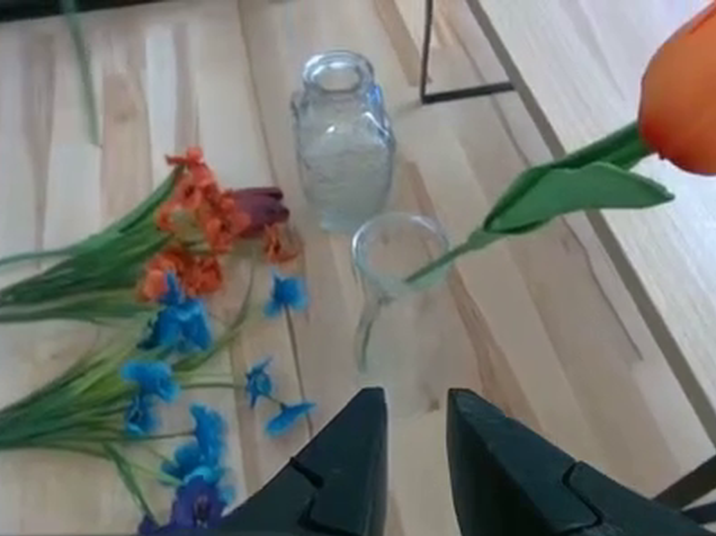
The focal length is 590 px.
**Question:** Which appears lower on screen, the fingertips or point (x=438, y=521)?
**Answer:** point (x=438, y=521)

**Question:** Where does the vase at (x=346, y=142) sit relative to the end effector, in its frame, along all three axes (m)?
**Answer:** left by 0.028m, up by 0.029m, forward by 0.298m

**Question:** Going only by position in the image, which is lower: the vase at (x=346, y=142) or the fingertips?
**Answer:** the fingertips

